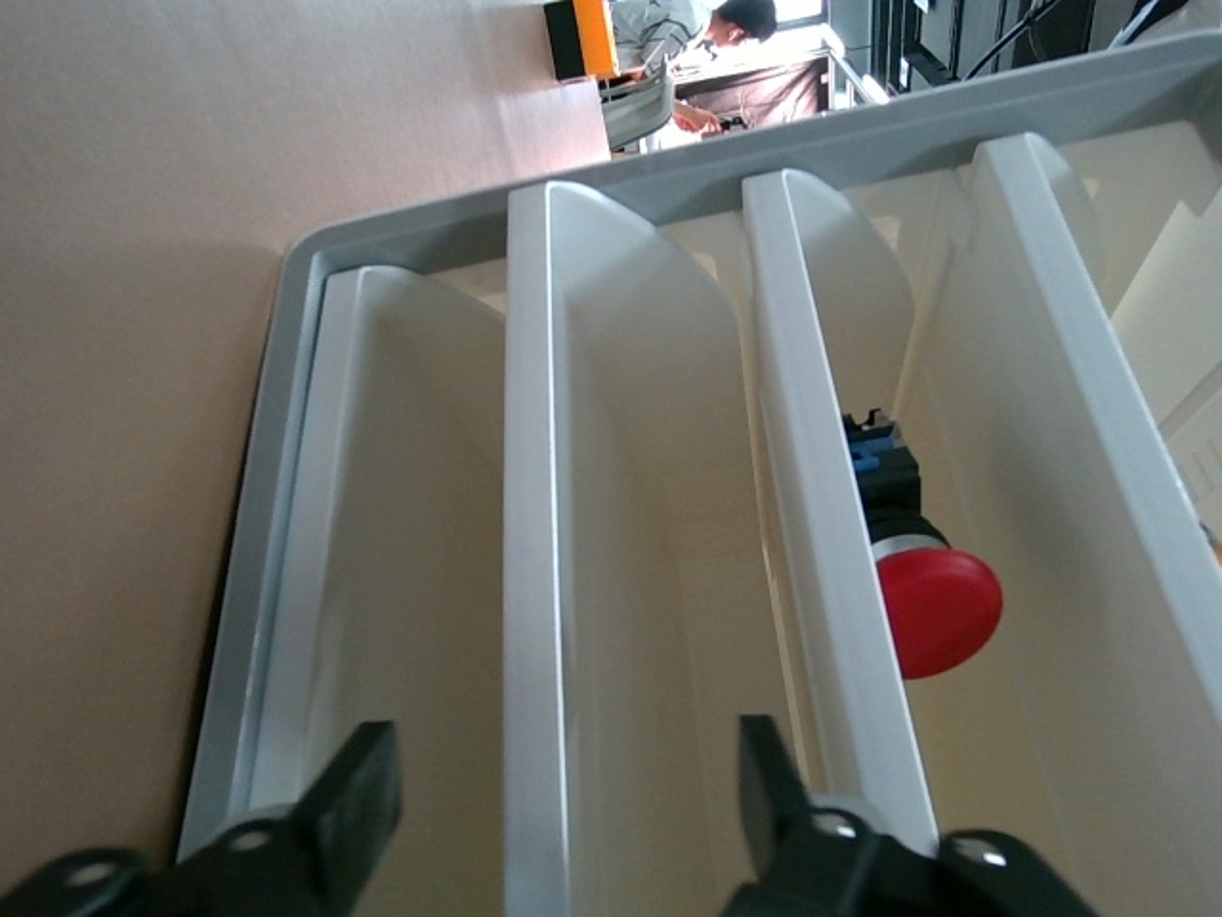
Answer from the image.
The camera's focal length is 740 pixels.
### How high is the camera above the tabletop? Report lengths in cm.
12.9cm

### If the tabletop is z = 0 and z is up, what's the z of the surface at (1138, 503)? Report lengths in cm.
21.4cm

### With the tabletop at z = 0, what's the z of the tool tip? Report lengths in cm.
8.8cm

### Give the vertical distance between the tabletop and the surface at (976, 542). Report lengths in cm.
19.8cm

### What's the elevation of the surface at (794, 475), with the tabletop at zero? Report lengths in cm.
14.5cm

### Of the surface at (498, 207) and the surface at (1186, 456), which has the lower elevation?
The surface at (498, 207)

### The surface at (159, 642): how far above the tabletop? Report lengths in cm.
0.0cm

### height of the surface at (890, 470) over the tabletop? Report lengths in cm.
17.1cm

